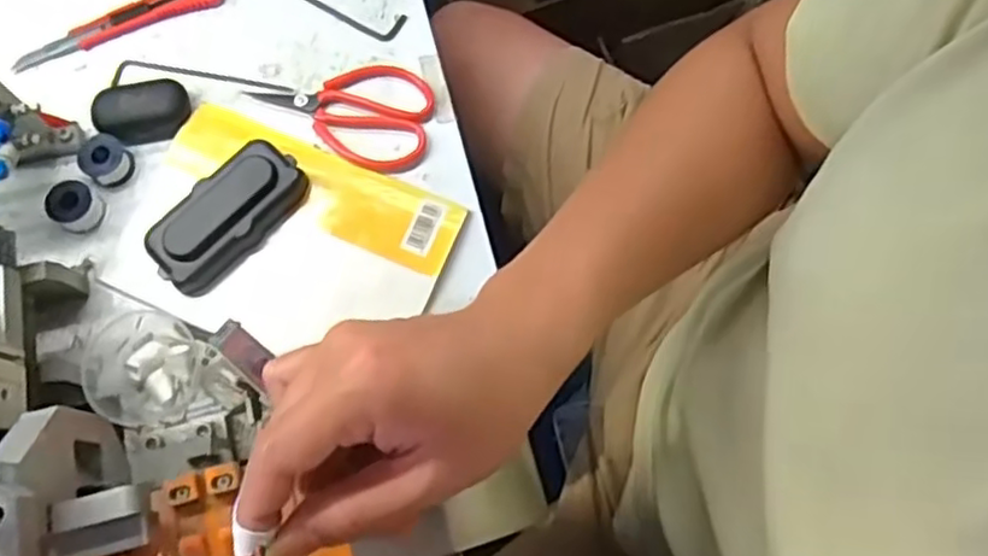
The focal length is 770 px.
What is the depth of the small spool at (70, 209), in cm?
50.7
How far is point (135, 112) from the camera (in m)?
0.52
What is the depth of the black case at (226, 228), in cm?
50.1
